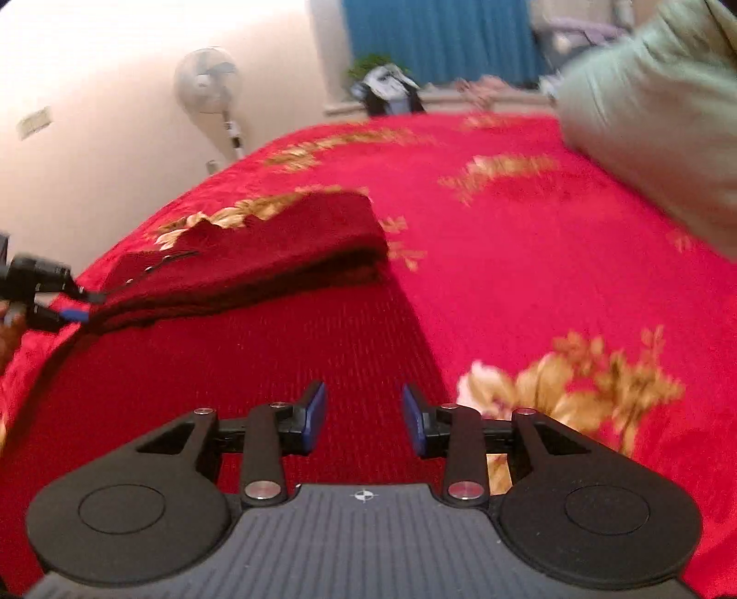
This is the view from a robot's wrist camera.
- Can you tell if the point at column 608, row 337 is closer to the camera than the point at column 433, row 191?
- Yes.
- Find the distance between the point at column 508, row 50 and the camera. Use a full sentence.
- The camera is separated from the point at column 508, row 50 by 1.729 m.
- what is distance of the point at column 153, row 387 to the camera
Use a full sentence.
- The depth at the point at column 153, row 387 is 0.275 m.
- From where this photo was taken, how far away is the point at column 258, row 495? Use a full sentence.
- The camera is separated from the point at column 258, row 495 by 0.055 m.
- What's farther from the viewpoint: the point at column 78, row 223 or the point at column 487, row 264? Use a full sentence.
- In terms of distance to the camera, between the point at column 78, row 223 and the point at column 487, row 264 the larger belongs to the point at column 78, row 223.
